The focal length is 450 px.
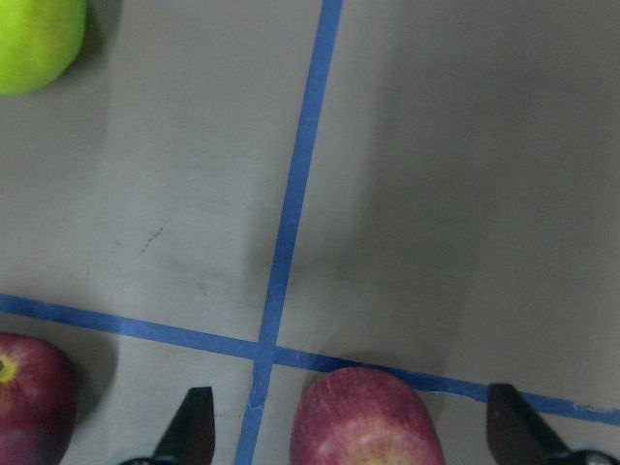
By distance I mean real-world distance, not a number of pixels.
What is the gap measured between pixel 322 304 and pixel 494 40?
161 mm

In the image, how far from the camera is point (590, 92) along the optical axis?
0.752 feet

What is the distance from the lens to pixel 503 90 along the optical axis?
0.749 feet

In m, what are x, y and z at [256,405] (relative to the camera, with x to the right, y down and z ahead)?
(-0.031, 0.095, 0.249)

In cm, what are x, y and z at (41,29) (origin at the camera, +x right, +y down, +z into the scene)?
(-11.1, -8.4, 18.3)

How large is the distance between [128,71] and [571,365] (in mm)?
283

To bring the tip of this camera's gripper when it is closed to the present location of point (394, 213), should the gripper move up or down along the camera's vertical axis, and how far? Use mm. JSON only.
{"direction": "up", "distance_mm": 68}

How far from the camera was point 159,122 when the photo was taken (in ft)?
0.75

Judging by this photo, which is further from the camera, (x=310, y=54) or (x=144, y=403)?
(x=144, y=403)

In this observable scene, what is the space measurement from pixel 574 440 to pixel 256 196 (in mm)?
227

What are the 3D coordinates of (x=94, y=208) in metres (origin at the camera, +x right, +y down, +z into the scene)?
(-0.113, -0.013, 0.233)

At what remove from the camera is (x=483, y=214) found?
9.31 inches

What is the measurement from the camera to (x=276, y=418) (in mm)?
250

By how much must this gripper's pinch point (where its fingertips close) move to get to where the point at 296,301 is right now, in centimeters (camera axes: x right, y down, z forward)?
(-2.1, -2.1, 8.1)

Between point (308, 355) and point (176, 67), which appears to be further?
point (308, 355)

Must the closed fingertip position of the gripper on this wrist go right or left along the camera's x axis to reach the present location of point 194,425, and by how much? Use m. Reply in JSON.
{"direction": "left", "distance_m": 0.045}

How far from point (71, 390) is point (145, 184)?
10.7cm

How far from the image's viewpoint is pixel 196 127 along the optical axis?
22.8 centimetres

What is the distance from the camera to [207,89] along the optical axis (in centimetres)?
22.6

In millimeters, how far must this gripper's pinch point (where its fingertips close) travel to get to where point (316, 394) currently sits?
61

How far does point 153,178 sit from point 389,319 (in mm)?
145

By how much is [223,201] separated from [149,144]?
0.05m

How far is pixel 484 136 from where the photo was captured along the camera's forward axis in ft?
0.76

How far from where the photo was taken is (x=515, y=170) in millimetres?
234
